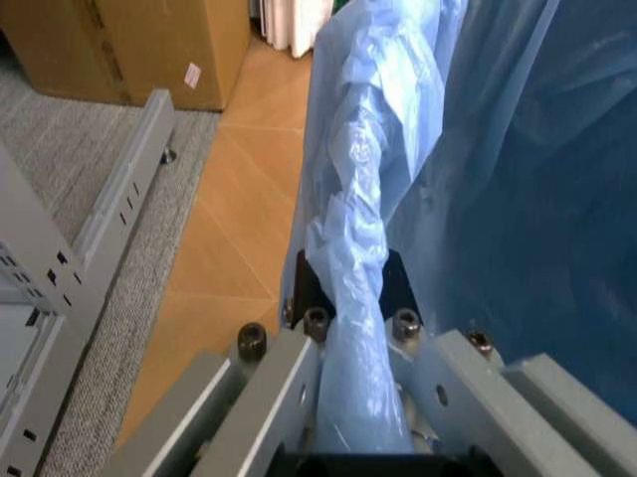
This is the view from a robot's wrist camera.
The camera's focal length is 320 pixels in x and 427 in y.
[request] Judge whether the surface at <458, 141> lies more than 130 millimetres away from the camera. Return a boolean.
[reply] True
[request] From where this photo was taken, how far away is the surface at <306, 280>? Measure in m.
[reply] 0.108 metres.
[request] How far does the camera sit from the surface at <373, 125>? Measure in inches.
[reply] 4.1 inches.
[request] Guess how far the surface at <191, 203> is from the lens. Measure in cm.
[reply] 68.6 centimetres.
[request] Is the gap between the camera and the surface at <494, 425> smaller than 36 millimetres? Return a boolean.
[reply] False
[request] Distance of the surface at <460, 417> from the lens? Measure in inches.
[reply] 3.0 inches.
